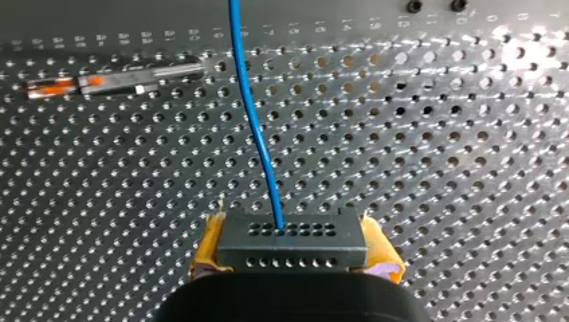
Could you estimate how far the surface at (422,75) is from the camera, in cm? 30.2 cm
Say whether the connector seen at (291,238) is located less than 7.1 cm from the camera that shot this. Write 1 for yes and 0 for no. 0
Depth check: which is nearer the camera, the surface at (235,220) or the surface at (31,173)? the surface at (235,220)
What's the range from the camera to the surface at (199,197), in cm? 36.3 cm
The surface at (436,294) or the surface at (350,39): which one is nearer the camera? the surface at (350,39)
